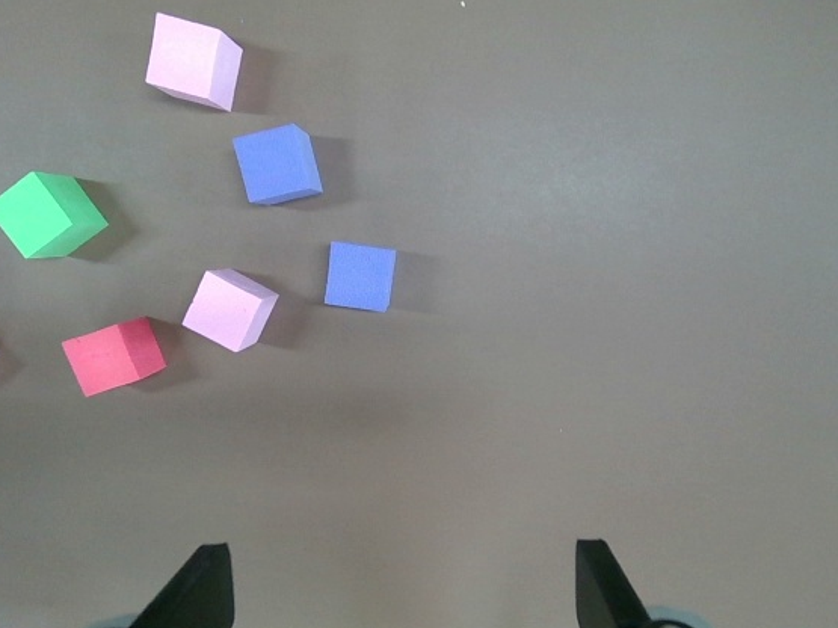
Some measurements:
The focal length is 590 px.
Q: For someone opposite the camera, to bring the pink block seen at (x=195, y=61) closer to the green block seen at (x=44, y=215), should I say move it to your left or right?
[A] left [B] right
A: B
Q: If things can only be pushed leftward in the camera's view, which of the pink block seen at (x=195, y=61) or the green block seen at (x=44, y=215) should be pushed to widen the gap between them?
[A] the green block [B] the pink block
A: A
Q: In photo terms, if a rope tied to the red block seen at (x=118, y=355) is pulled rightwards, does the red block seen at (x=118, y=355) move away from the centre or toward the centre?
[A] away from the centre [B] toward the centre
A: B
